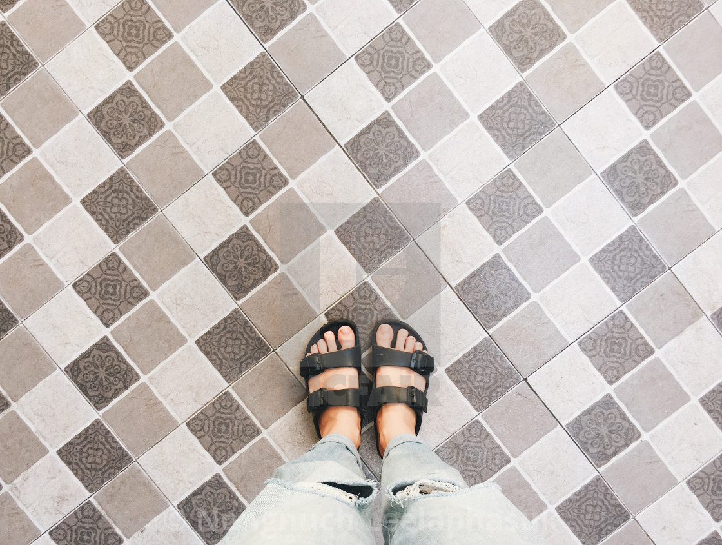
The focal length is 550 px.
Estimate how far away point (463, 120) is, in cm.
97.0
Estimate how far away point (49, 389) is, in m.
0.977
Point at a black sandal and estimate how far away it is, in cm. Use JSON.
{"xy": [400, 361], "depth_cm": 96.3}
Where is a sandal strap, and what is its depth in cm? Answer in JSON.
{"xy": [331, 361], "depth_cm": 95.5}
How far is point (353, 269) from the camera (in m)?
0.979
